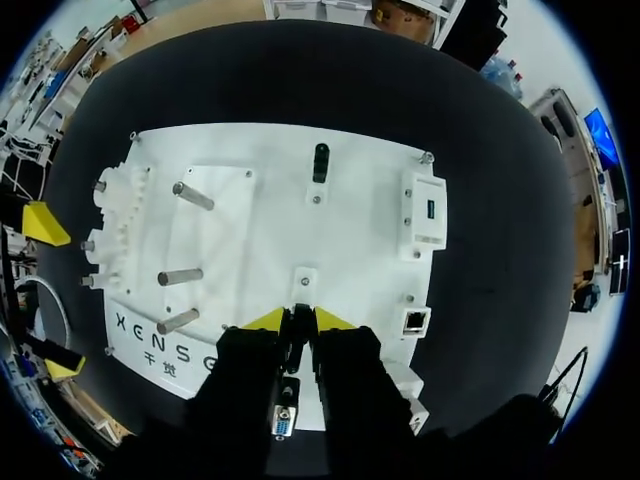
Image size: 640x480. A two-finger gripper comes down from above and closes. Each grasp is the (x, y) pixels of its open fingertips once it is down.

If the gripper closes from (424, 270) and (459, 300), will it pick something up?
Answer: No

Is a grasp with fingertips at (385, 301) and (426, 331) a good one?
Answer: Yes

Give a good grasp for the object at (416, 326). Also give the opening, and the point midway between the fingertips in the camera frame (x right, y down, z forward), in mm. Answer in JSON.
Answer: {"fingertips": [[378, 321], [432, 318]], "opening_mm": 45, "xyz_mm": [70, 61, 130]}

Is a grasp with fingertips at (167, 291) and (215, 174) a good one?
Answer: Yes

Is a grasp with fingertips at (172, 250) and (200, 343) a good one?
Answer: Yes

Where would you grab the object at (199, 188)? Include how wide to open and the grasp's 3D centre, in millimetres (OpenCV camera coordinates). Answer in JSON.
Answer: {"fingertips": [[188, 297], [193, 253]], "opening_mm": 30, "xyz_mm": [-79, 27, 123]}

